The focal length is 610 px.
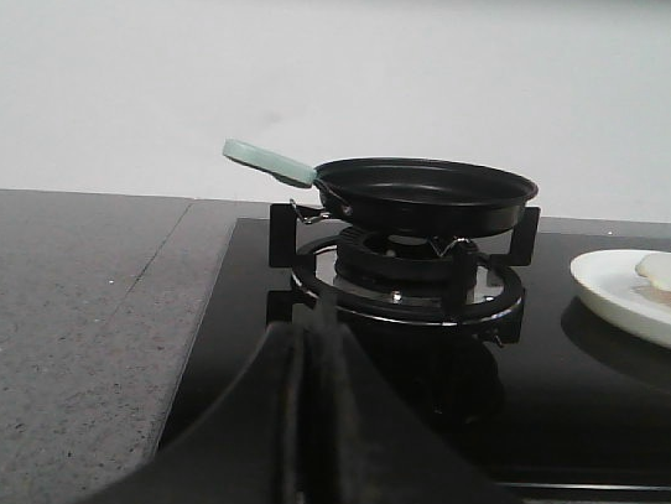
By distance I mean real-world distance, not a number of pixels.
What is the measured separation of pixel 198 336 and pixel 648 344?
29.6 centimetres

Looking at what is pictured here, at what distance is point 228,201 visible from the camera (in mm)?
732

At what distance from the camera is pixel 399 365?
1.184ft

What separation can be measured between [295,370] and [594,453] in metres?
0.242

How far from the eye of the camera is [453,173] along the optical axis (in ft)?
1.702

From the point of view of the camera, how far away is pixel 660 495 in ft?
0.890

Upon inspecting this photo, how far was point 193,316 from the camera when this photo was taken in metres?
0.412

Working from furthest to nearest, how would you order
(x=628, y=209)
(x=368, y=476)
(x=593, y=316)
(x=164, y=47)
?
1. (x=628, y=209)
2. (x=164, y=47)
3. (x=593, y=316)
4. (x=368, y=476)

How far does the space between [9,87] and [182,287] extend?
39.2 centimetres

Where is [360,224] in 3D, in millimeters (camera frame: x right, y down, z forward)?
(17, -18, 411)

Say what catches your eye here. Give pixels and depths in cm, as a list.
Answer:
- black cooktop [610,429]: 31.5 cm

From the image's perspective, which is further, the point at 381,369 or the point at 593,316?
the point at 593,316

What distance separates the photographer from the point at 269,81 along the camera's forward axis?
691 millimetres

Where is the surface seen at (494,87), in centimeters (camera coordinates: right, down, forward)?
(18.5, -19.2, 71.1)

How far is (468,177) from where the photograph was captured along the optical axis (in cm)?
51.2

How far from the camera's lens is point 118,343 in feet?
1.204

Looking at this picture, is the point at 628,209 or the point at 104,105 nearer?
the point at 104,105

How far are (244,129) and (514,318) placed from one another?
1.325 ft
